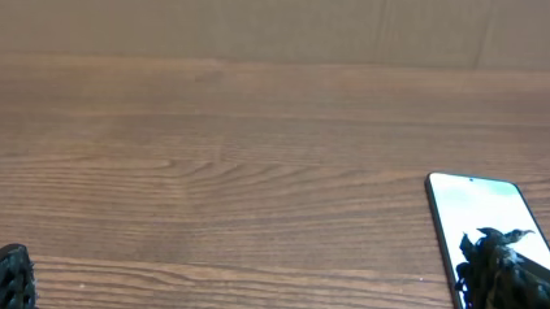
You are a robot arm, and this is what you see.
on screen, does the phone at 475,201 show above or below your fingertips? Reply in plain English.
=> In the picture, the phone at 475,201 is above the fingertips.
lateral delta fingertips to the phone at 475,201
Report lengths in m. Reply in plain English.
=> To line the gripper up with the phone at 475,201, it needs to move 0.197 metres right.
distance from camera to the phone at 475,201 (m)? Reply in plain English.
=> The phone at 475,201 lies at roughly 0.347 metres from the camera.
